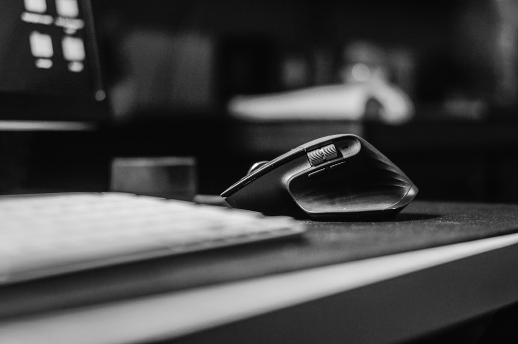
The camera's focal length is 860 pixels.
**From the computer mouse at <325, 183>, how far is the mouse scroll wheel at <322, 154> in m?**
Somewhere around 0.018 metres.

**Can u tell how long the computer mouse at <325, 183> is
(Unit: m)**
Approximately 0.114 metres.

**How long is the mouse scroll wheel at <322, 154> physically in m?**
My estimate is 0.018 metres.

